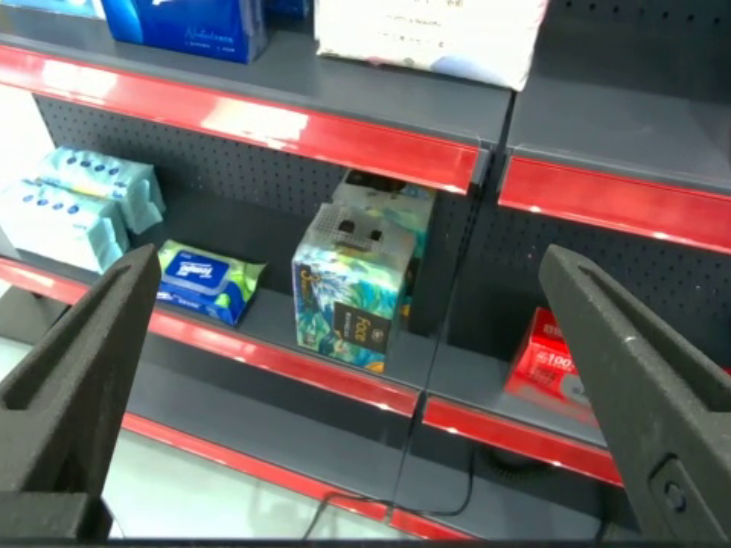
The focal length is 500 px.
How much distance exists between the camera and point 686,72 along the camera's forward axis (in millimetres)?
518

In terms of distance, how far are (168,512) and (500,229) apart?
895mm

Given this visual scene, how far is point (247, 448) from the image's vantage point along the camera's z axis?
98.1cm

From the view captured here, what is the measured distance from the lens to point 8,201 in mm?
769

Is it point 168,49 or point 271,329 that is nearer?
point 168,49

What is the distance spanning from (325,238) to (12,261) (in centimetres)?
57.9

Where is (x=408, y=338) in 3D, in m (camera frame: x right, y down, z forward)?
(0.065, 0.100, 0.768)

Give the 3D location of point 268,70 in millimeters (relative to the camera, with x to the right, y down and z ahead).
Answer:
(-92, -193, 468)

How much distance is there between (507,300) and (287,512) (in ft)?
2.142

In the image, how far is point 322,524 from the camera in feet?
3.304

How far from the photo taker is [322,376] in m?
0.724

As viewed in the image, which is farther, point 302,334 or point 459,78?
point 302,334

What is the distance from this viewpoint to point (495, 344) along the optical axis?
76.8cm

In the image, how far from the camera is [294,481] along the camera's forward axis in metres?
0.979

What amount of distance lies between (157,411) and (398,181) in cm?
70.6

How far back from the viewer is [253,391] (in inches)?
41.58

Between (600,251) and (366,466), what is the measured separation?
583mm

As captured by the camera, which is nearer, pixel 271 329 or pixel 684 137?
pixel 684 137

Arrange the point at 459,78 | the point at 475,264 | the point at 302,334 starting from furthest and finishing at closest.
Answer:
the point at 475,264 > the point at 302,334 > the point at 459,78

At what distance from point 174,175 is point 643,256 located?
2.678 ft

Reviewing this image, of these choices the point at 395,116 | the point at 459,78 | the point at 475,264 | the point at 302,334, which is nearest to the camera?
the point at 395,116

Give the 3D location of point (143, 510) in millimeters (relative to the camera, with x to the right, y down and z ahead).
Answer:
(-481, 516, 1027)

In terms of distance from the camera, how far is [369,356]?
69.3cm
